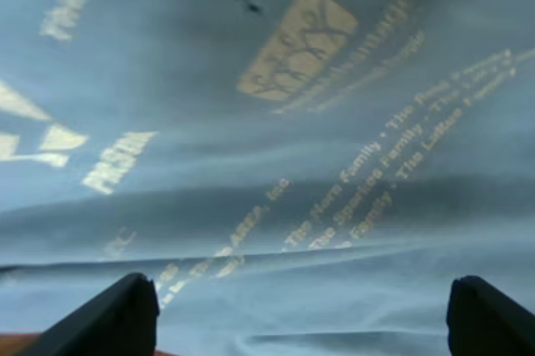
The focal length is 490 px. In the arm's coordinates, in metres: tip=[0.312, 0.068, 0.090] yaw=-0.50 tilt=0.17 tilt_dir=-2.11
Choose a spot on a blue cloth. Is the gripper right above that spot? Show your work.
Blue cloth: at (310, 100)
Spot straight below the gripper: (304, 97)
Error right in the image ~ 0.002 m
Error up in the image ~ -0.007 m
Image right, in the arm's axes = (cos(yaw), sin(yaw)) = (cos(-0.50), sin(-0.50)) = (0.878, -0.479)
Image up, in the arm's axes = (-sin(yaw), cos(yaw)) = (0.479, 0.878)
Move = error right * image right + error up * image up = 0.002 * (0.878, -0.479) + (-0.007) * (0.479, 0.878) = (-0.002, -0.007) m
Goal = tip + move = (0.312, 0.068) + (-0.002, -0.007) = (0.310, 0.061) m
Length of the move = sqrt((-0.002)**2 + (-0.007)**2) = 0.007 m
Lined up (within 0.02 m)? 0.007 < 0.02, so yes
